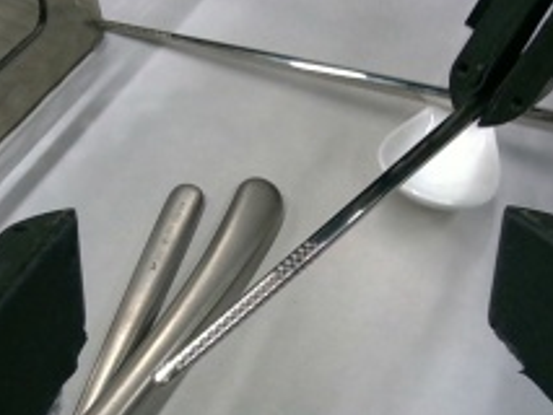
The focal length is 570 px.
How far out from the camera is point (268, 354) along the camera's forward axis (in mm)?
179

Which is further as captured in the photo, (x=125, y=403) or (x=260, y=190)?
(x=260, y=190)

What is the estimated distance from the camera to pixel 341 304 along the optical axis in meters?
0.189

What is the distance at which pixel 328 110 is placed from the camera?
0.235m

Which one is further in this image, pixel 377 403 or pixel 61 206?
pixel 61 206

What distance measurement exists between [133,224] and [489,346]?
0.415 ft

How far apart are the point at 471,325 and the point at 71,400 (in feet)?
0.423

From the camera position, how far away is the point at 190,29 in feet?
0.847

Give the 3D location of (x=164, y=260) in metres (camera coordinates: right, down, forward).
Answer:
(-0.039, 0.018, 0.193)

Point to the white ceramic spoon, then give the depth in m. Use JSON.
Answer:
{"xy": [453, 167], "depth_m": 0.209}

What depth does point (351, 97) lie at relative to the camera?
0.240m

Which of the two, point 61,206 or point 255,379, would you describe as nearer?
point 255,379

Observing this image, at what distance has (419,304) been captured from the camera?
19.1 cm

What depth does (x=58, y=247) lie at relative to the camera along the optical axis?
86mm

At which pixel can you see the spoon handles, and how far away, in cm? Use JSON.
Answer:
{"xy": [232, 252], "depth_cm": 19.6}

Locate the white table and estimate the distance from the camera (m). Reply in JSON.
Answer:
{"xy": [369, 405], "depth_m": 0.172}

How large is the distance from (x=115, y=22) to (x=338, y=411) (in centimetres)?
19.1

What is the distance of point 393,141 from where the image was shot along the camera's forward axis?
0.215m

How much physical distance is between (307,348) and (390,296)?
34 mm

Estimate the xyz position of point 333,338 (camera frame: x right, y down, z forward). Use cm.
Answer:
(1.8, 4.2, 18.3)
